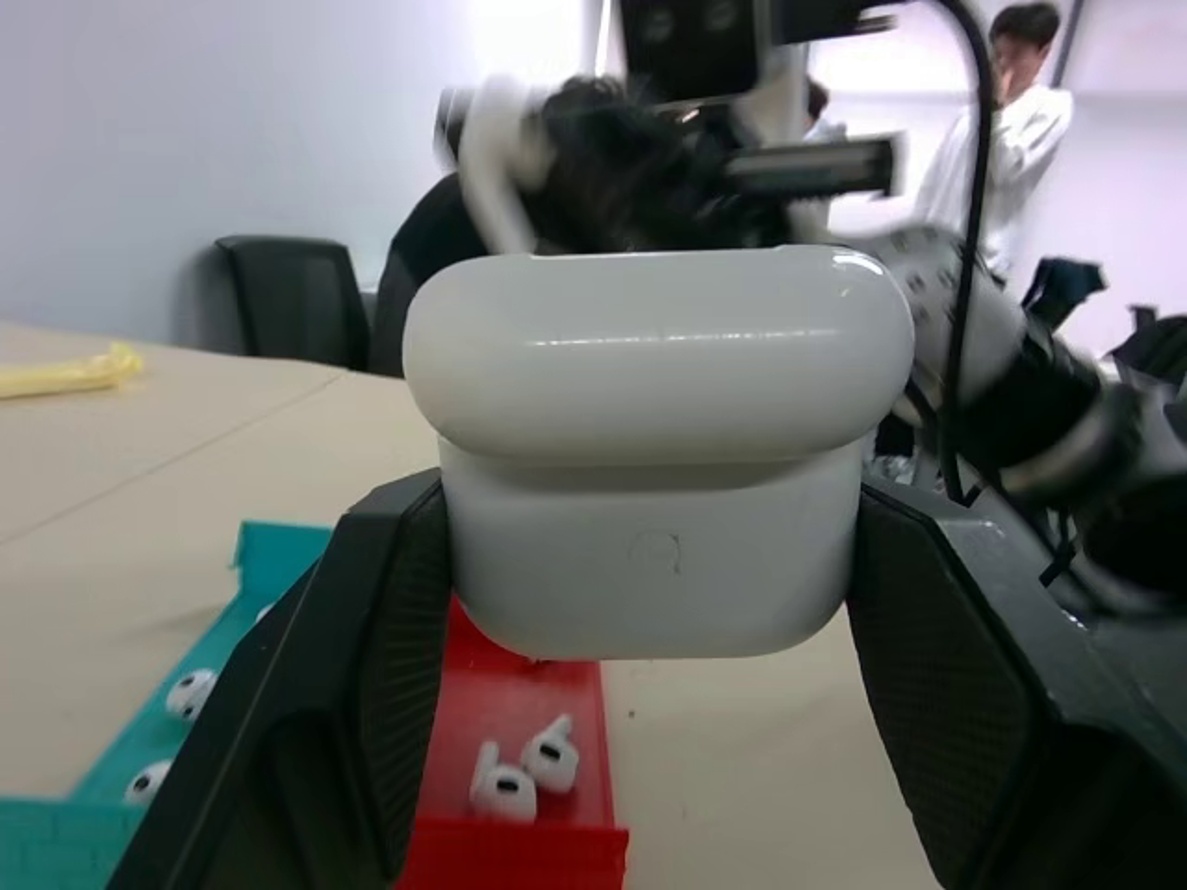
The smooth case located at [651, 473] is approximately 5 cm in width.
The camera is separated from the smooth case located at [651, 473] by 8 cm.
